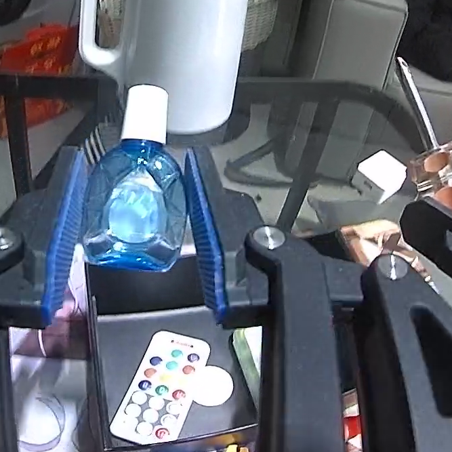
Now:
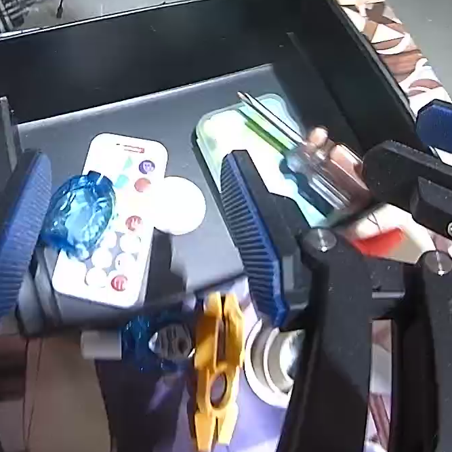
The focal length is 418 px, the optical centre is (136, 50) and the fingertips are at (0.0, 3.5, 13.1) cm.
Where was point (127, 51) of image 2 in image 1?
[194, 274]
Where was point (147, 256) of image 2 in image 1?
[184, 417]
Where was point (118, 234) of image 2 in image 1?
[165, 401]
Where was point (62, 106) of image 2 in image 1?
[135, 308]
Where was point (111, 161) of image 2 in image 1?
[166, 351]
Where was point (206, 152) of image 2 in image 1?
[239, 351]
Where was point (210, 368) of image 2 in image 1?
out of view
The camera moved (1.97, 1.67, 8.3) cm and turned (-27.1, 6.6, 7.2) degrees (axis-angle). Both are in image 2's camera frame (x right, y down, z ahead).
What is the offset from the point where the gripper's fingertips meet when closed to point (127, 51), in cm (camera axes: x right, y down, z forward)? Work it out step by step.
Match in image 1: (194, 274)
Lens distortion: too large to triangulate
Depth ≈ 20.0 cm
Right of the camera = (x − centre x) × depth / focal length = (127 − 136) × 20.0 / 418 = -0.4 cm
Down from the camera = (y − centre y) × depth / focal length = (51 − 50) × 20.0 / 418 = 0.0 cm
From the fingertips = (right, down, depth) − fingertips = (-0.4, 0.0, 20.0) − (0.0, 3.5, 13.1) = (-0.4, -3.5, 6.9) cm
Would closing now pinch that exact spot? no
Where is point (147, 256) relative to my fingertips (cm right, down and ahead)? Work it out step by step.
Match in image 1: (184, 417)
Lens distortion: too large to triangulate
Depth ≈ 17.6 cm
Right of the camera ≈ 0.5 cm
Down from the camera ≈ 9.5 cm
From the fingertips = (right, down, depth) − fingertips = (0.5, 9.5, 17.6) − (0.0, 3.5, 13.1) = (0.5, 6.0, 4.5) cm
Would closing now pinch that exact spot? no
